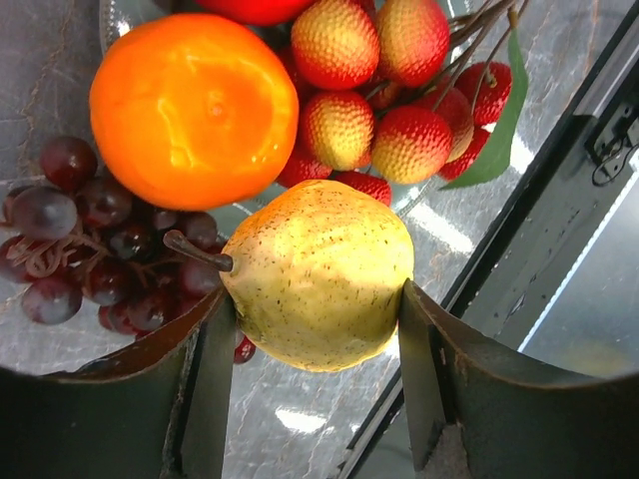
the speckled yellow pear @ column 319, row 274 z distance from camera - 0.12 meters
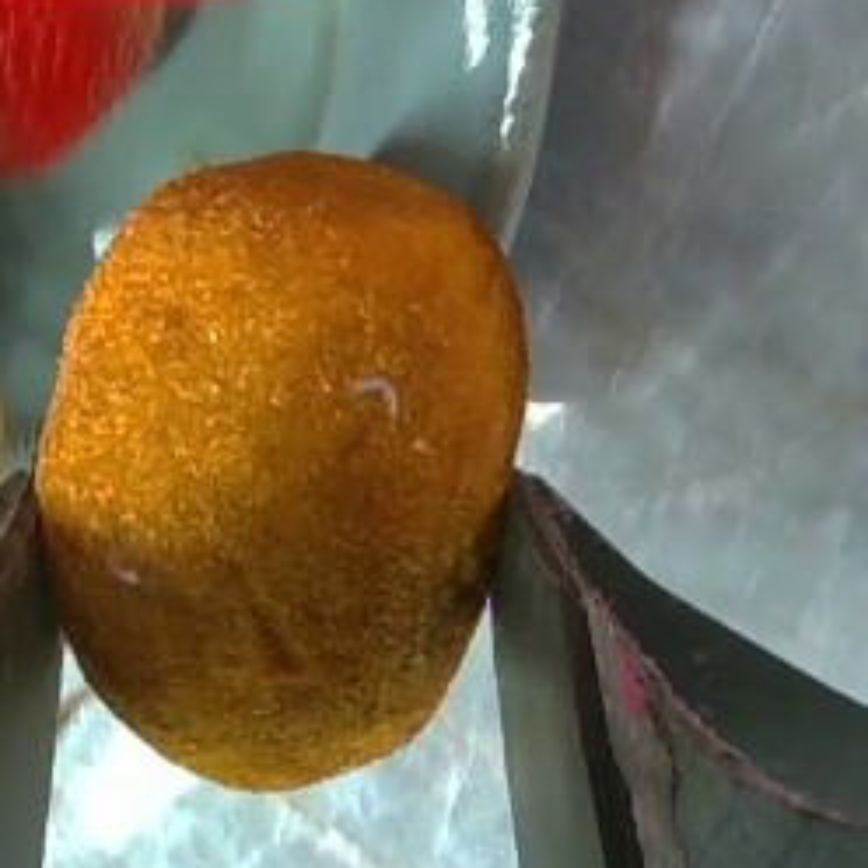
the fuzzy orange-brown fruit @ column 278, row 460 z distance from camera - 0.12 meters
